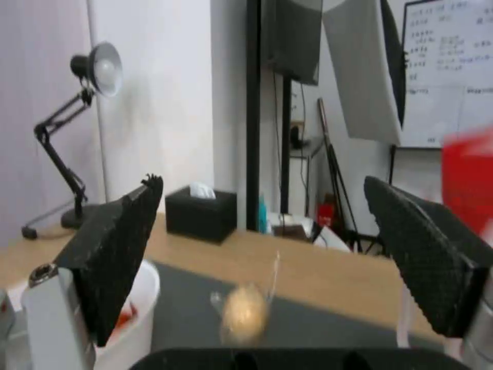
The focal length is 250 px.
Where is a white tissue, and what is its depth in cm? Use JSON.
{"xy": [199, 190], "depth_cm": 81.4}
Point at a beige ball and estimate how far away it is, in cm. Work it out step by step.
Position in the image: (245, 311)
Edges: (223, 312), (267, 314)
Apparent size = sqrt((267 - 223)**2 + (314 - 312)**2) = 44 px
True size ~ 8.0 cm
Depth = focal length * true size / apparent size = 250 * 8.0 / 44 = 45.5 cm
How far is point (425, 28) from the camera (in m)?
2.20
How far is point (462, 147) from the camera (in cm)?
16.7
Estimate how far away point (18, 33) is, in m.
1.05
